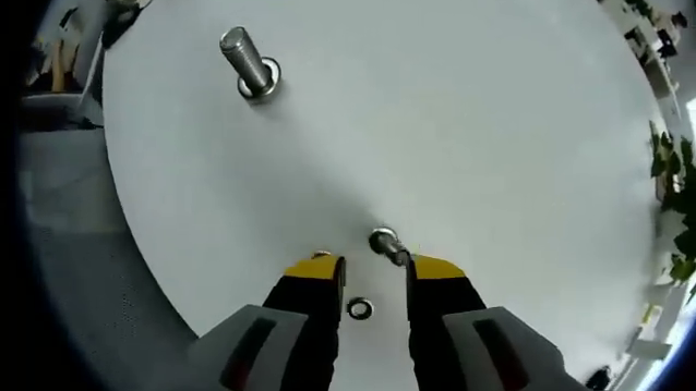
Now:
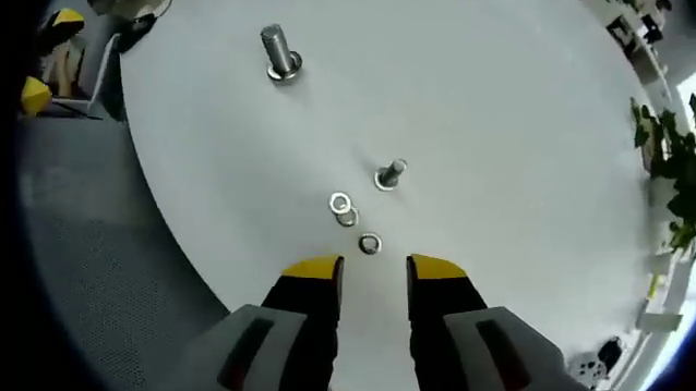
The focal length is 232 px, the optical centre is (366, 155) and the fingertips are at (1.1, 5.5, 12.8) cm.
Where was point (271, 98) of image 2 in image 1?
[245, 118]
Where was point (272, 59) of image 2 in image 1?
[240, 72]
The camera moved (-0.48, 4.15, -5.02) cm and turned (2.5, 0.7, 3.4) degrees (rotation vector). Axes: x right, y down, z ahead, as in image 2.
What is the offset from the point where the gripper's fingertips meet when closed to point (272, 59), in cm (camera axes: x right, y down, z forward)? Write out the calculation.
Same point in image 1: (240, 72)
Lens distortion: too large to triangulate
Depth by eye: about 18.3 cm
Right of the camera: about -8.5 cm
Down from the camera: about -8.6 cm
From the fingertips = (right, down, depth) - fingertips = (-8.5, -8.6, 18.3) - (1.1, 5.5, 12.8) = (-9.6, -14.1, 5.5) cm
Would the fingertips close on that exact spot? no
